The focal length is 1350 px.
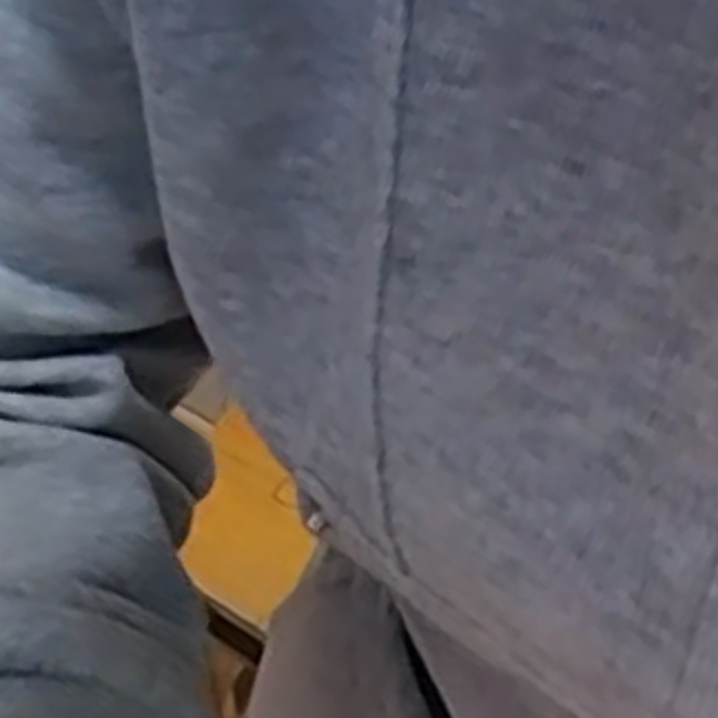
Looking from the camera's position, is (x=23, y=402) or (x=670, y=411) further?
(x=23, y=402)

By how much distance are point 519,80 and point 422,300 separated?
3.4 centimetres

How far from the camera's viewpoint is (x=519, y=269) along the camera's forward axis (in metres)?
0.186

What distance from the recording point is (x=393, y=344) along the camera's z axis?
0.199 m

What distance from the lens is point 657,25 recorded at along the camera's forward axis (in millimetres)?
175

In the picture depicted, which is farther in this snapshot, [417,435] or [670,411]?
[417,435]

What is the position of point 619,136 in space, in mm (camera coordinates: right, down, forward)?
(34, -29, 179)

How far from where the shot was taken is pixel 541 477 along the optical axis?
0.585 feet

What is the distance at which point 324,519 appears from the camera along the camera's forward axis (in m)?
0.237

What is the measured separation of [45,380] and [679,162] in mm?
172

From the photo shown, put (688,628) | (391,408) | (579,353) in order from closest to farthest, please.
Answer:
(688,628)
(579,353)
(391,408)

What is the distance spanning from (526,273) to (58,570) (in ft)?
0.423

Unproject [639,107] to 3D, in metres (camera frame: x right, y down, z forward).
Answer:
(0.036, -0.033, 0.177)

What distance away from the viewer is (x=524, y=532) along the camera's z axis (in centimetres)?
18.0

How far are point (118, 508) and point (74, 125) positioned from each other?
0.088 metres

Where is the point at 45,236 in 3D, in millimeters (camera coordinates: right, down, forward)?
(-66, -26, 280)

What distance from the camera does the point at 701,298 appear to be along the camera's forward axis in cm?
16.5

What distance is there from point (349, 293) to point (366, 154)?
2.6 centimetres

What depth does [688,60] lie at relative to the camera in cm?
17.2

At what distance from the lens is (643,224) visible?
176mm

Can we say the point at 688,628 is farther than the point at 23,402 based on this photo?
No

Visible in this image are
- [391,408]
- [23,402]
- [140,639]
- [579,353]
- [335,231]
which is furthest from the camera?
[23,402]

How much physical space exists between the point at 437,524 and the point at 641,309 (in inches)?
1.75
